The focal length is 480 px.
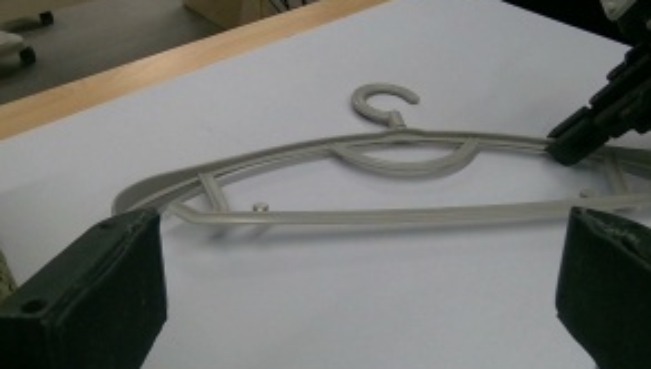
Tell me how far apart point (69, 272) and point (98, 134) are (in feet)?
1.200

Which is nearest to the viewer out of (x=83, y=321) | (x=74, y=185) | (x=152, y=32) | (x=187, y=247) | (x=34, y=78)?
(x=83, y=321)

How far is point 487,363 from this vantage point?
254 millimetres

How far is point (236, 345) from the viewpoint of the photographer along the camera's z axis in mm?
257

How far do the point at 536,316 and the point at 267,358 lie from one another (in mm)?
155

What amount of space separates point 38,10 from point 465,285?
4.589ft

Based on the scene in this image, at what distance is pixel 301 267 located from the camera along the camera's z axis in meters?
0.299

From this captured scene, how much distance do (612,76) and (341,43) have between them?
10.55 inches

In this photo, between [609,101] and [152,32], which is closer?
[609,101]

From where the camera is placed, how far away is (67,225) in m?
0.320

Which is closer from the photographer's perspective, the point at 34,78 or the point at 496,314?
the point at 496,314

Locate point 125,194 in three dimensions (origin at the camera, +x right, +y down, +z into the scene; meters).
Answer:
(-0.144, 0.007, 0.342)

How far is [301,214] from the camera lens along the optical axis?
0.327 meters

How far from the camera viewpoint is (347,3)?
0.644 m

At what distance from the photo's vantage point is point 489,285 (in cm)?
29.3

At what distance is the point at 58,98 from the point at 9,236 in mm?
198

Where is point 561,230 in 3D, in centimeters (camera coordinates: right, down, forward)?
(16.0, 3.1, 33.0)

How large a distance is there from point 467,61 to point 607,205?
0.229 metres

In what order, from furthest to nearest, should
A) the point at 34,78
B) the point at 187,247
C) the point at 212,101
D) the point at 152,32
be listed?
1. the point at 152,32
2. the point at 34,78
3. the point at 212,101
4. the point at 187,247

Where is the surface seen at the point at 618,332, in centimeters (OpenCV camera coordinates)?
(4.9, 2.5, 8.1)

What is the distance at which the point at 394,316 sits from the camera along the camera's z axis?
0.274 m

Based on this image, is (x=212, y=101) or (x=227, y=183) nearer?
(x=227, y=183)

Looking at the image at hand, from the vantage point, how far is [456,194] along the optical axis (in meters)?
0.355
